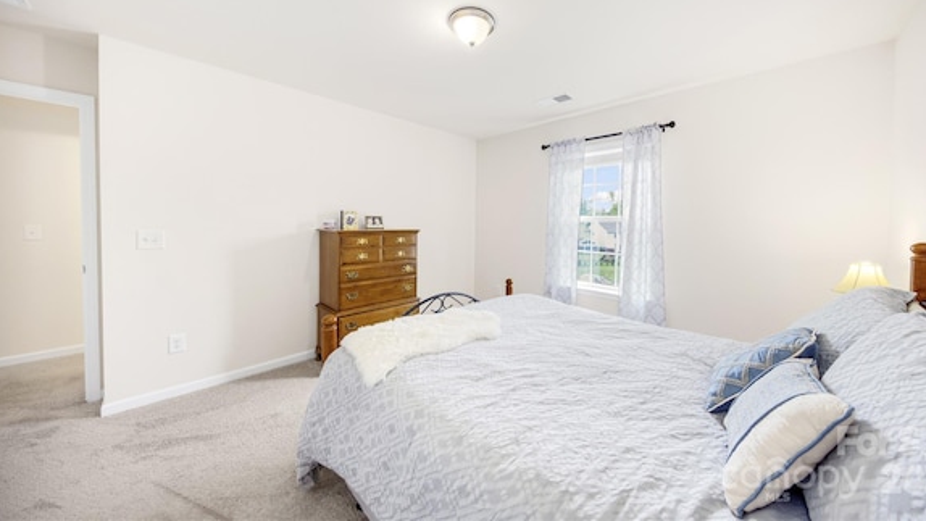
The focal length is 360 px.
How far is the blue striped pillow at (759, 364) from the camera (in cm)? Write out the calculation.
Edge pixels: (707, 397), (817, 333)
Physical size ≈ 42.7 cm
Apparent size = √((817 − 707)² + (397 − 333)²) = 127 px
Depth = focal length × physical size ÷ apparent size = 360 × 42.7 ÷ 127 = 121.0 cm
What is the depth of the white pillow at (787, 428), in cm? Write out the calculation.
Edge pixels: (725, 502), (849, 405)
Physical size ≈ 33.4 cm
Apparent size = √((849 − 725)² + (502 − 405)²) = 157 px
Depth = focal length × physical size ÷ apparent size = 360 × 33.4 ÷ 157 = 76.6 cm
